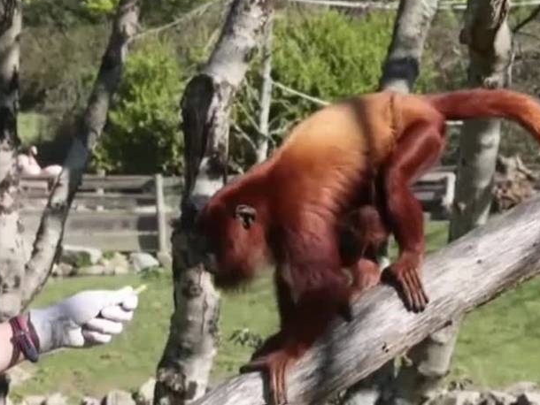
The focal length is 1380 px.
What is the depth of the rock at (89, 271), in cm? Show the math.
Endpoints: (77, 270), (105, 270)
Real size ≈ 30.2 cm
Size in the image = 105 − 77 = 28 px
Distance = focal length × real size ÷ size in the image = 1380 × 30.2 ÷ 28 = 1488.4 cm
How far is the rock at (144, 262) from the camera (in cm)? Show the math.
Endpoints: (129, 262), (159, 262)
Real size ≈ 32.8 cm
Size in the image = 159 − 129 = 30 px
Distance = focal length × real size ÷ size in the image = 1380 × 32.8 ÷ 30 = 1508.8 cm
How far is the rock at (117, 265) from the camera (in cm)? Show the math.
Endpoints: (101, 261), (128, 261)
Real size ≈ 29.6 cm
Size in the image = 128 − 101 = 27 px
Distance = focal length × real size ÷ size in the image = 1380 × 29.6 ÷ 27 = 1512.9 cm
